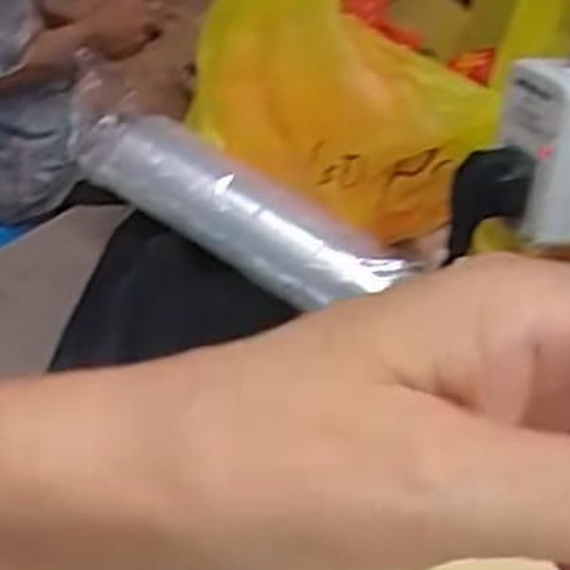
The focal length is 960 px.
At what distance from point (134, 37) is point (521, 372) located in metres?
1.24

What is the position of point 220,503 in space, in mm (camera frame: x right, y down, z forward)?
(-11, 37, 166)

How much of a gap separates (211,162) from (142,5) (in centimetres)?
73.6

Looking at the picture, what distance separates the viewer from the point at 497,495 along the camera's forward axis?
0.15 m

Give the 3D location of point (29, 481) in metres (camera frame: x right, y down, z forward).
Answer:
(-0.049, 0.037, 0.184)

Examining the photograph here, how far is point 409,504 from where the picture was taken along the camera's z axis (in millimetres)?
152

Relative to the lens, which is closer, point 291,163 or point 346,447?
point 346,447

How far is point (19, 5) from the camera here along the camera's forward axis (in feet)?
3.66

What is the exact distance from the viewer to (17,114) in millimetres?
1210

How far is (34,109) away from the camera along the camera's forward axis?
121.1 cm

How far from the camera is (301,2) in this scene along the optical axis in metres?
0.69

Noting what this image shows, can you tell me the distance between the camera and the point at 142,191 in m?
0.71

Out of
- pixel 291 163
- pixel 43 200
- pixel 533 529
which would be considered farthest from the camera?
pixel 43 200

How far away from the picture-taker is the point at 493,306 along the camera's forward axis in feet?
0.56

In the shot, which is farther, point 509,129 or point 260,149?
point 260,149

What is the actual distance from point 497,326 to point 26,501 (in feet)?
0.31

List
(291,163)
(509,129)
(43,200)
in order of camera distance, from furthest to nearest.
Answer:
1. (43,200)
2. (291,163)
3. (509,129)

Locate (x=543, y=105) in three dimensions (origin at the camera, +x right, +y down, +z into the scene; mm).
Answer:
(127, -89, 476)

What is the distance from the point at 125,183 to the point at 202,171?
2.55 inches

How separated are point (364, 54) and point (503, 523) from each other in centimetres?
49.9

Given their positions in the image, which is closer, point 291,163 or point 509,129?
point 509,129

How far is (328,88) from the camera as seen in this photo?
62.3 cm

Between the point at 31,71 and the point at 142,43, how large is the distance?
0.811 feet
